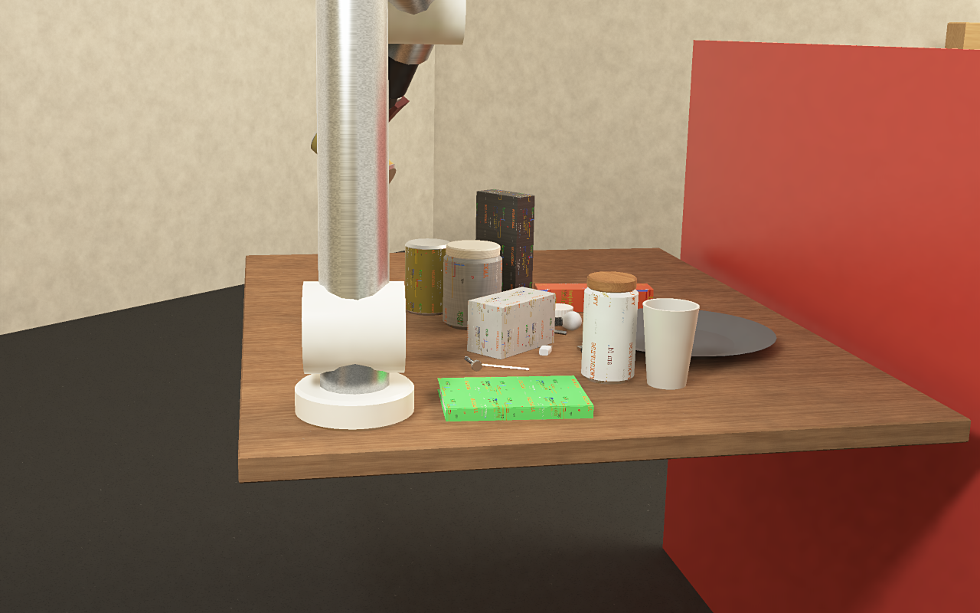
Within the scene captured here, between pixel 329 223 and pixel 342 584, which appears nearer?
pixel 329 223

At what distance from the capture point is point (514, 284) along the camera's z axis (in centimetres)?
178.8

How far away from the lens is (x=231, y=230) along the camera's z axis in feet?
16.298

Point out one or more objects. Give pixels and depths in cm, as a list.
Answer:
- can (424, 276): 175.5 cm
- book (513, 398): 133.3 cm

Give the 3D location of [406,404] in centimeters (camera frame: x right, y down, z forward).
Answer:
(-9.4, 11.1, 128.9)

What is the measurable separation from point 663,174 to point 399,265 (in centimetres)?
323.3

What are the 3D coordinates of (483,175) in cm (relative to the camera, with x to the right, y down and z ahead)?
(-3.3, -67.0, 580.9)

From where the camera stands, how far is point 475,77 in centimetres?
572.9

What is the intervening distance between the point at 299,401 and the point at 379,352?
0.360ft

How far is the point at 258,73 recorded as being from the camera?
494.9cm

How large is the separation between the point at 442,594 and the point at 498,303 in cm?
97.9

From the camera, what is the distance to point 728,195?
214.5cm

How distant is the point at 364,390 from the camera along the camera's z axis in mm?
1277

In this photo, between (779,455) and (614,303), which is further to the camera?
(779,455)

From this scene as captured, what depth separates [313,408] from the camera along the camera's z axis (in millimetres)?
1261

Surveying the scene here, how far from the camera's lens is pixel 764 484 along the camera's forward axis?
6.642ft

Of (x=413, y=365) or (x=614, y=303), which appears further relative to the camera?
(x=413, y=365)

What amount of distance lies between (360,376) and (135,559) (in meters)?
1.409
